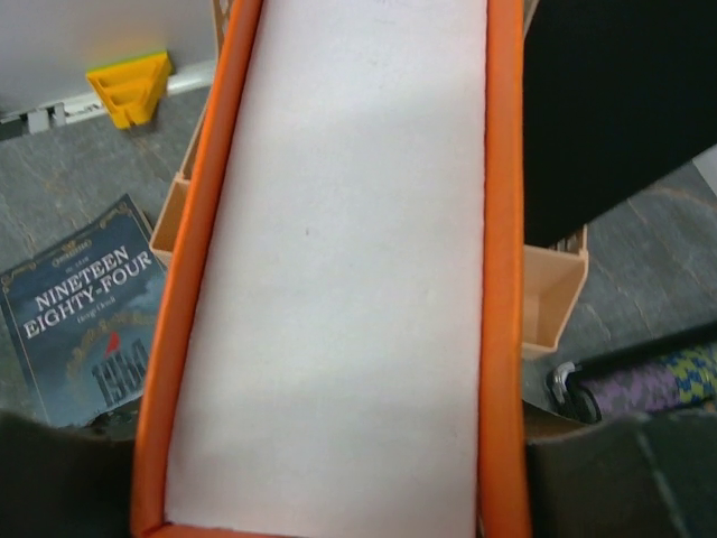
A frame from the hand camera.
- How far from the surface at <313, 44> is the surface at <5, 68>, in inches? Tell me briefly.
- The Euclidean distance from the surface at <5, 68> to the surface at <313, 44> measures 23.7in.
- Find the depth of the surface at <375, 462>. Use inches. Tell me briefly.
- The surface at <375, 462> appears at a camera distance of 2.6in.
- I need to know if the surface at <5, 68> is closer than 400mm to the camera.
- no
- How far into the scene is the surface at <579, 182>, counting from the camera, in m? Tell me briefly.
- The camera sees the surface at <579, 182> at a depth of 0.364m.
